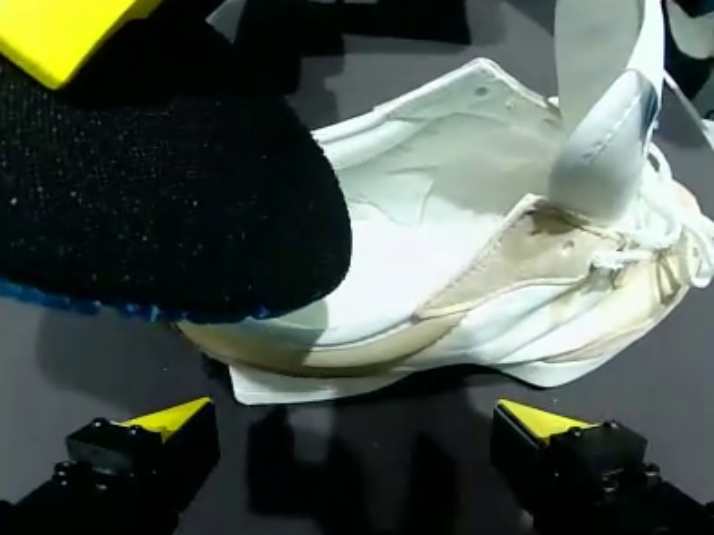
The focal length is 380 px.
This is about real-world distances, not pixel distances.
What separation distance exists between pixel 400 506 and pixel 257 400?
8.4cm

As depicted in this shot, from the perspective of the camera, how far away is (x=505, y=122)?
0.121 m

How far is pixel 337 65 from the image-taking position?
27.9 centimetres

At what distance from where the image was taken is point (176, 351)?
0.615 feet

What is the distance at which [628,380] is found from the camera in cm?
17.4

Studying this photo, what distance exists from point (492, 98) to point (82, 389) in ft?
0.830

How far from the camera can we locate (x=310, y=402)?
0.580 feet

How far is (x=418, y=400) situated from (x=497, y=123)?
129 mm

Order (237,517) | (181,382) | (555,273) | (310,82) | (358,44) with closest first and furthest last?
(555,273), (237,517), (181,382), (310,82), (358,44)

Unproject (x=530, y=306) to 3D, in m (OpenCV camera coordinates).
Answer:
(0.054, 0.012, 0.110)

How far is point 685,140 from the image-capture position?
26.0 cm

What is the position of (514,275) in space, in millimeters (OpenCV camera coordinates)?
(44, 2, 100)

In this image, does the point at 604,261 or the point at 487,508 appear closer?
the point at 604,261

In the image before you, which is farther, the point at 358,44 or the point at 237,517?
the point at 358,44

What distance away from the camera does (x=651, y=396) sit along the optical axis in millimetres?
169

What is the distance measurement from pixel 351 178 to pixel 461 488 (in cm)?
15.1

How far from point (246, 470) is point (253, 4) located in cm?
42.6

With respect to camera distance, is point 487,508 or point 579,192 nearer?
point 579,192

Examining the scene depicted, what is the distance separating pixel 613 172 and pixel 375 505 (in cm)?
16.6

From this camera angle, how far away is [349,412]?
17.5 cm

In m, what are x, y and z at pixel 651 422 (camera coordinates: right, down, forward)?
(0.173, 0.092, 0.162)

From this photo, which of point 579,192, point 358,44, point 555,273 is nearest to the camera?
point 579,192

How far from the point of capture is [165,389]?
0.178m
